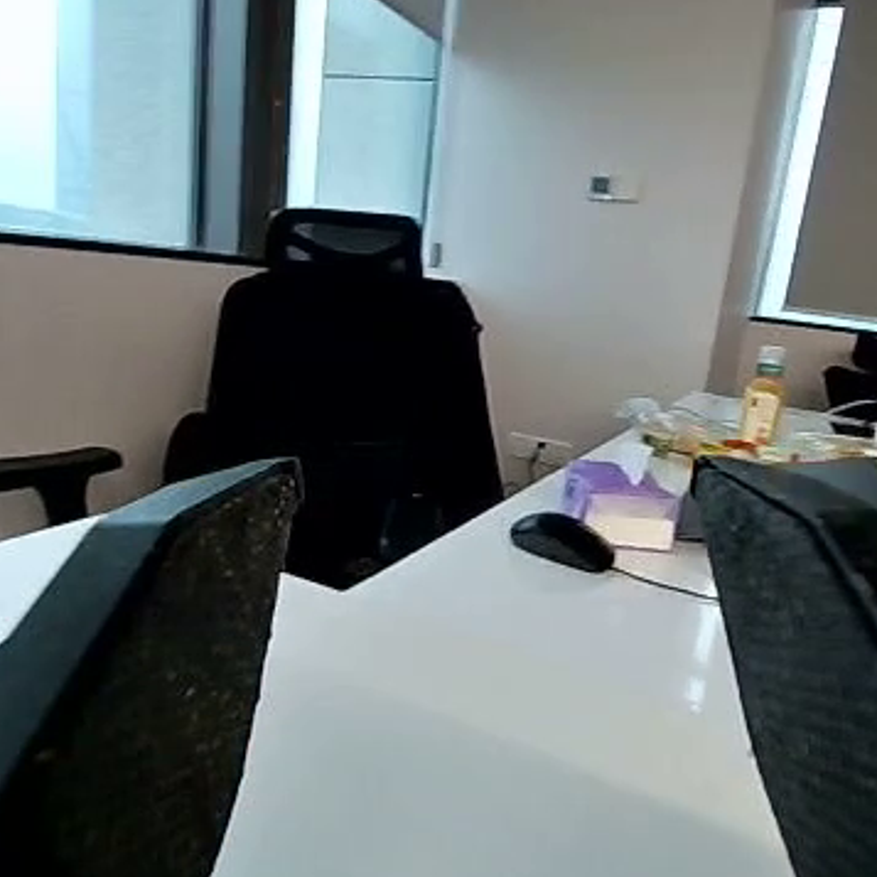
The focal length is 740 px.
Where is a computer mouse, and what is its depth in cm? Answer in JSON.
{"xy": [558, 539], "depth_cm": 68.2}
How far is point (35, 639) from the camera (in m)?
0.06
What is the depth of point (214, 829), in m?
0.08
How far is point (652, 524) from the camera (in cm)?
72.3
